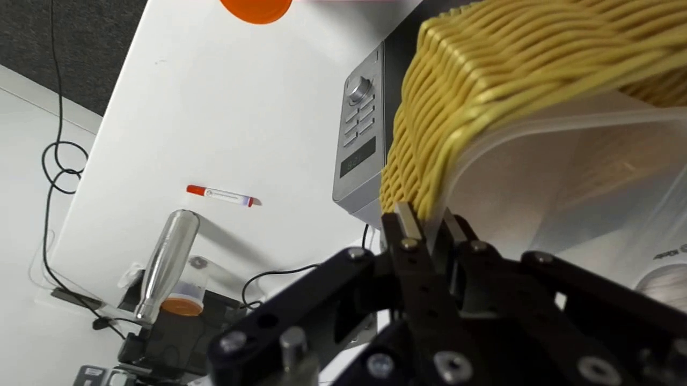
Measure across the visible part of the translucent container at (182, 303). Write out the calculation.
Real size ≈ 15.1 cm
Edges: (178, 314), (208, 263)
Size in pixels = √((208 - 178)² + (314 - 263)²) = 59 px
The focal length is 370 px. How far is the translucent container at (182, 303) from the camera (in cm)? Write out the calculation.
Depth = focal length · real size / size in pixels = 370 · 15.1 / 59 = 94.7 cm
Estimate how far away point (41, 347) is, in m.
1.266
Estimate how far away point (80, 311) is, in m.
1.382
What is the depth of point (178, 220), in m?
0.823
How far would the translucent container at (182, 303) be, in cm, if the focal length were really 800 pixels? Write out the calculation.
Depth = focal length · real size / size in pixels = 800 · 15.1 / 59 = 204.7 cm
